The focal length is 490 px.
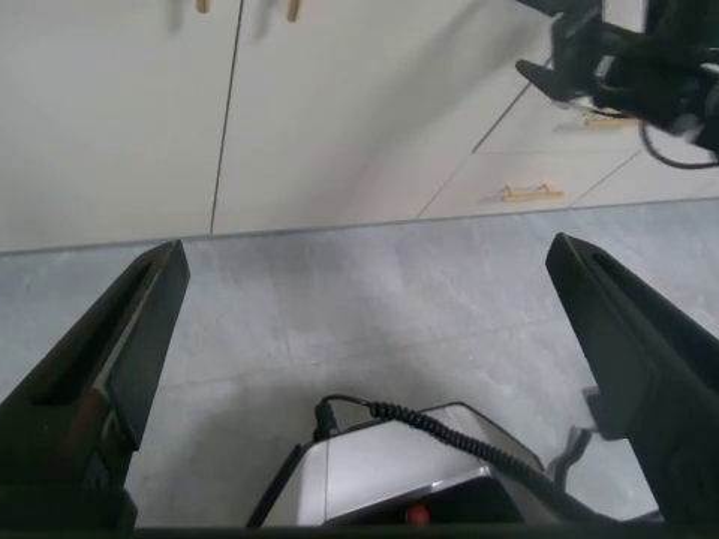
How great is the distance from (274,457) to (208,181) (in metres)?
0.467

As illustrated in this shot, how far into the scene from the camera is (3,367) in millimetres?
728

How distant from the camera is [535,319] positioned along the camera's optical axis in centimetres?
112.2

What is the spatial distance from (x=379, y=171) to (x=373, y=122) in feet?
0.427

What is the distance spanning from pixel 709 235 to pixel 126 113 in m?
1.580

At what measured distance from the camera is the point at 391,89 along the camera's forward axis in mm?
621

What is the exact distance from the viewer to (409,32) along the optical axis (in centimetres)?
54.2

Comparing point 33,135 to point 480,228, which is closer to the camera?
point 33,135

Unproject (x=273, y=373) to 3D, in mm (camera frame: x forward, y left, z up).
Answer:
(874, 157, -189)

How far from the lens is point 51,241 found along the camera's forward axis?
2.336 feet

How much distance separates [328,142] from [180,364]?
0.454 m

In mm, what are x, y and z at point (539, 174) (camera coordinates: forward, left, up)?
(956, -345, 182)

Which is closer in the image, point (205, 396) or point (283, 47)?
point (283, 47)

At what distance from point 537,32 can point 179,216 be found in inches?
22.06

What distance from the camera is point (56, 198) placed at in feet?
2.057

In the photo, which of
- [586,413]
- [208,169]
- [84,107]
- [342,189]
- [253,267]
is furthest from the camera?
[586,413]

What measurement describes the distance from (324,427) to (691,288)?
3.599 feet

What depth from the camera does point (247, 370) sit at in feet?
2.822

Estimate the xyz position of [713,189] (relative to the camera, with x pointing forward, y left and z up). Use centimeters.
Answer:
(134.8, -95.0, 21.5)

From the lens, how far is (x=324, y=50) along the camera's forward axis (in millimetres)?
532

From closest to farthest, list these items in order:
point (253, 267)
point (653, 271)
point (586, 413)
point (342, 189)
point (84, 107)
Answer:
point (84, 107) < point (342, 189) < point (253, 267) < point (586, 413) < point (653, 271)

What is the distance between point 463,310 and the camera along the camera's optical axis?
1.067 metres
